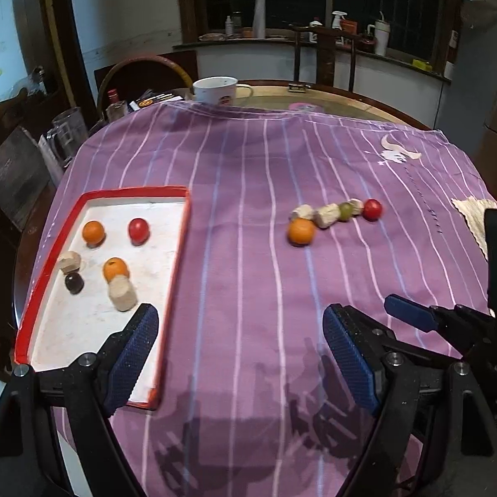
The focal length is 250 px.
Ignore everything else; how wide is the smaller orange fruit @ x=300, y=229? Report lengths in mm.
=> 35 mm
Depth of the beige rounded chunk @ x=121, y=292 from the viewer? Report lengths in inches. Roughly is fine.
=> 10 in
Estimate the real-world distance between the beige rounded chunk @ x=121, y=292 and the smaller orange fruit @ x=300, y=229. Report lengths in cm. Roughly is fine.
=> 23 cm
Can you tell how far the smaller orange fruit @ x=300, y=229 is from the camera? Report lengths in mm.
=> 313 mm
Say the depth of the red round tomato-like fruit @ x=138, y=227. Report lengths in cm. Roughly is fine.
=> 32 cm
